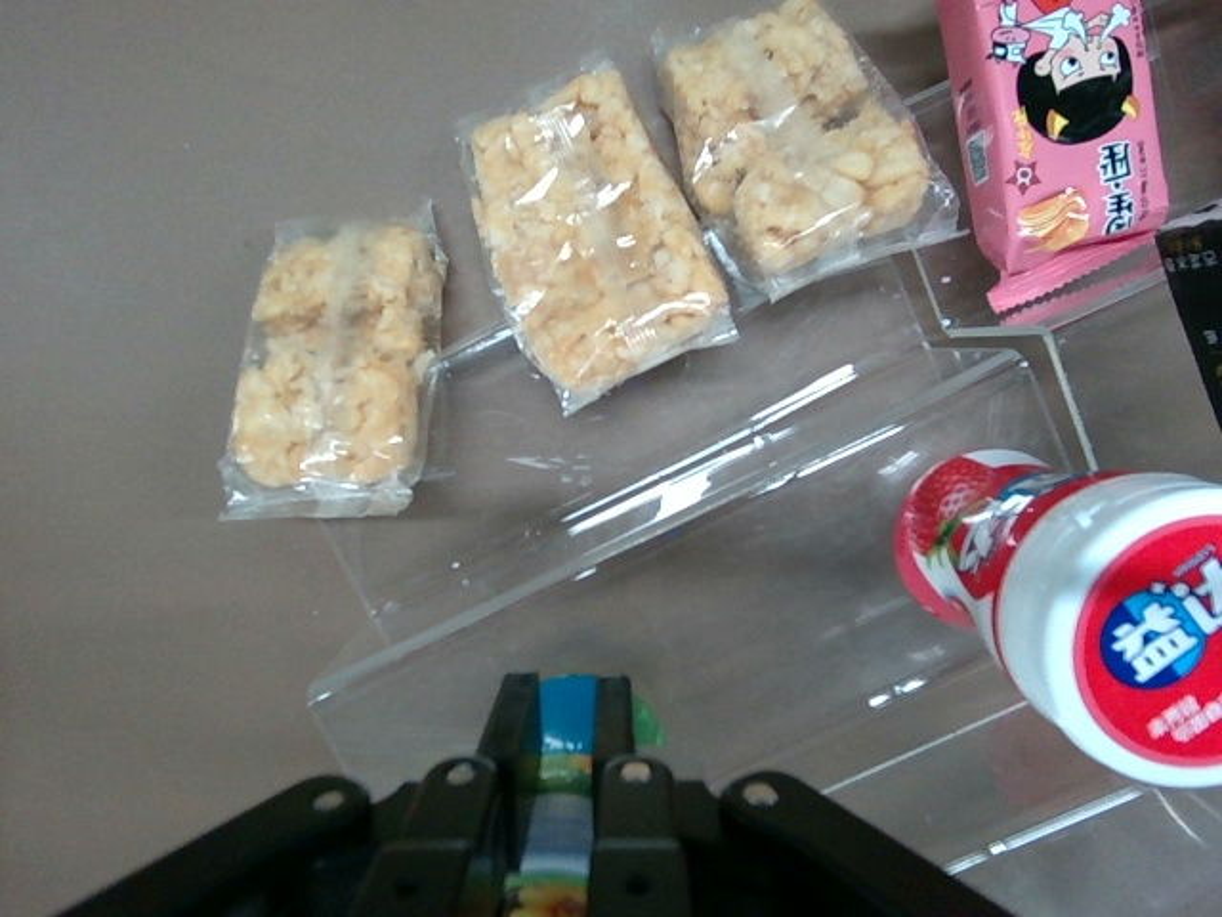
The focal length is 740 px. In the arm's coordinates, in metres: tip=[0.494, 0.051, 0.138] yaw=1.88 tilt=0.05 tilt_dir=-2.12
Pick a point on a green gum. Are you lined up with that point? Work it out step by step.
Green gum: at (568, 768)
Going straight down, the gripper lands at: (573, 712)
Offset right in the picture ≈ 0.001 m
Offset up in the picture ≈ 0.000 m
Picture right, in the arm's axes = (cos(yaw), sin(yaw)) = (cos(1.88), sin(1.88)) = (-0.304, 0.953)
Picture up, in the arm's axes = (-sin(yaw), cos(yaw)) = (-0.953, -0.304)
Move = offset right × picture right + offset up × picture up = 0.001 × (-0.304, 0.953) + 0.000 × (-0.953, -0.304) = (0.000, 0.001) m
Goal = tip + move = (0.494, 0.051) + (0.000, 0.001) = (0.494, 0.052) m
Distance to move = √(0.000² + 0.001²) = 0.001 m
Lined up (within 0.02 m)? 0.001 < 0.02, so yes
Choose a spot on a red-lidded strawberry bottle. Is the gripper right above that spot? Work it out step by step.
Red-lidded strawberry bottle: at (1108, 631)
Going straight down, the gripper lands at: (573, 712)
Offset right in the picture ≈ 0.096 m
Offset up in the picture ≈ 0.024 m
Picture right, in the arm's axes = (cos(yaw), sin(yaw)) = (cos(1.88), sin(1.88)) = (-0.304, 0.953)
Picture up, in the arm's axes = (-sin(yaw), cos(yaw)) = (-0.953, -0.304)
Move = offset right × picture right + offset up × picture up = 0.096 × (-0.304, 0.953) + 0.024 × (-0.953, -0.304) = (-0.052, 0.084) m
Goal = tip + move = (0.494, 0.051) + (-0.052, 0.084) = (0.442, 0.135) m
Distance to move = √((-0.052)² + 0.084²) = 0.099 m
Lined up (within 0.02 m)? 0.099 ≥ 0.02, so no
